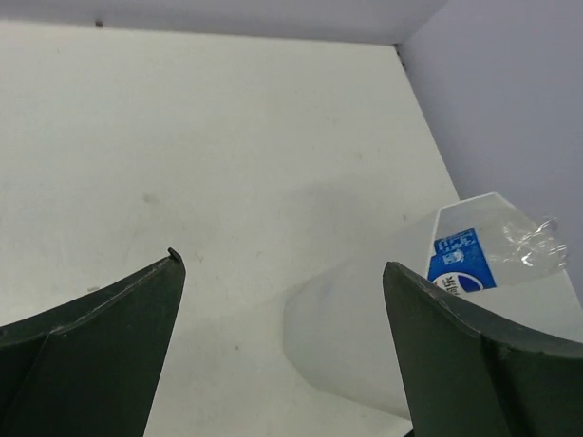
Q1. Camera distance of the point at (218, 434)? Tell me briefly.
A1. 43cm or so.

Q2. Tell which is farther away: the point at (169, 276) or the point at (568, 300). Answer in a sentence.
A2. The point at (568, 300), it's more distant.

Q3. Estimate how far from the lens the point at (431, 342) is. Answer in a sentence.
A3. The camera is 10cm from the point at (431, 342).

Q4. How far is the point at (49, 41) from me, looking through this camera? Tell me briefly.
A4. Maybe 48cm.

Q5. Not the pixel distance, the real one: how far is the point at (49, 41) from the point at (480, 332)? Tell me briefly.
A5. 59cm

